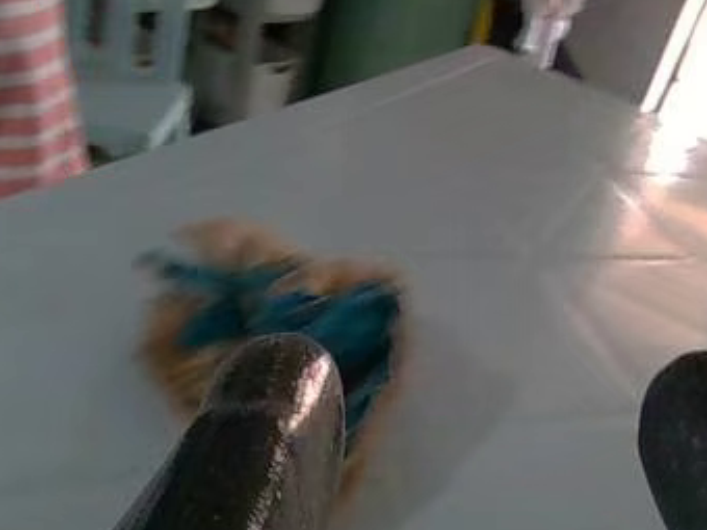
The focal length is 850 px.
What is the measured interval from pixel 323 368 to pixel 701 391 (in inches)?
1.50

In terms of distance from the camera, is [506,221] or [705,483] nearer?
[705,483]

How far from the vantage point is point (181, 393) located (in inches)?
9.55

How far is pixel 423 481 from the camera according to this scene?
243 millimetres

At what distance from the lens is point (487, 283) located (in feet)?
1.189

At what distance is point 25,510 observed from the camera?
20.7cm

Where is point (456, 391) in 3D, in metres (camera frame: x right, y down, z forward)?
(0.035, 0.044, 0.285)

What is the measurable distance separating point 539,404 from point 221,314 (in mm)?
121

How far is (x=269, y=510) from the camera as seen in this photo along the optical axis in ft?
0.237

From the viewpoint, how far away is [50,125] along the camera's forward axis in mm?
1024

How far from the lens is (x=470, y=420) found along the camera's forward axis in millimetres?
273

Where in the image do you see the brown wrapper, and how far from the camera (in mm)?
[277, 312], 226 mm

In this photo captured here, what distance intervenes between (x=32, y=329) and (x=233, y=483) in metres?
0.212

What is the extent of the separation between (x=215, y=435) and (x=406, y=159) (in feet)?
1.323

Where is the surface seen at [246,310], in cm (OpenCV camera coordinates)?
(-2.8, 1.3, 23.2)

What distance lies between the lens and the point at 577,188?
50.3cm

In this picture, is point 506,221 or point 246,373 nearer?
point 246,373
